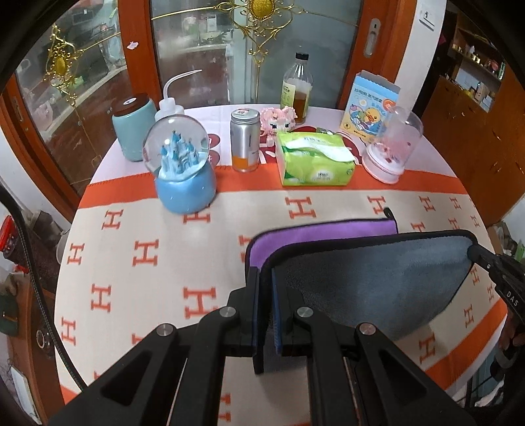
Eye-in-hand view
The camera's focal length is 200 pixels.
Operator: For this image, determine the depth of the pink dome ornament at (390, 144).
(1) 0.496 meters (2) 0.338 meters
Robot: 2
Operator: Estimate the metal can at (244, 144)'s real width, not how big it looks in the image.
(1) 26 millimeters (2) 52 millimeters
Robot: 2
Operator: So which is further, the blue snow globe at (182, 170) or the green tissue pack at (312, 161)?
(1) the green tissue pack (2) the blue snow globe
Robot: 1
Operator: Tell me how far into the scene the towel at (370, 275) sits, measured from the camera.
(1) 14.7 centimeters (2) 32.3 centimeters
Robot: 1
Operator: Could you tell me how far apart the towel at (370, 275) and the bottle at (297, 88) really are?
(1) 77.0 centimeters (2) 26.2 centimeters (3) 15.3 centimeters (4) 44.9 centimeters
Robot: 4
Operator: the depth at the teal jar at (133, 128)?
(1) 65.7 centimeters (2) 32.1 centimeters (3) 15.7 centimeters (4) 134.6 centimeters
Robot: 2
